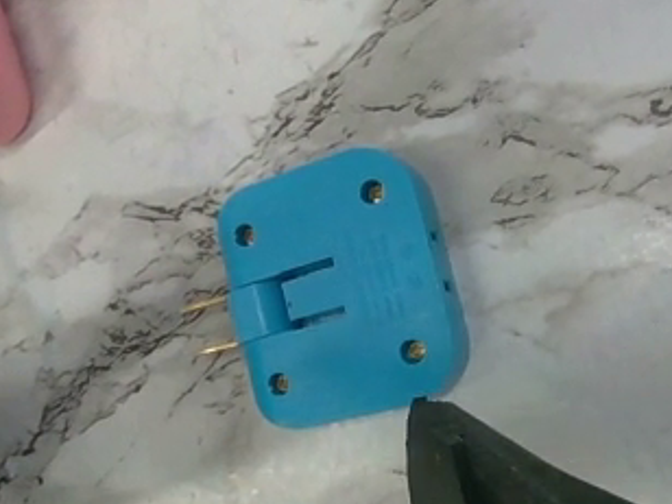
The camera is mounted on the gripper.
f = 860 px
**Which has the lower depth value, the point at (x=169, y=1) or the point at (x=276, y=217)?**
point at (x=276, y=217)

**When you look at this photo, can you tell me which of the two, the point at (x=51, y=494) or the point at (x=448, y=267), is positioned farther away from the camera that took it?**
point at (x=51, y=494)

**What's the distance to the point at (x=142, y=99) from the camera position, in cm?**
25.8

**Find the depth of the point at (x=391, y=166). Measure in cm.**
21.0

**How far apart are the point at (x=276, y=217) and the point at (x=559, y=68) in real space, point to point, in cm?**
7.7

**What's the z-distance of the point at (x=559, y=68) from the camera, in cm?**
21.5

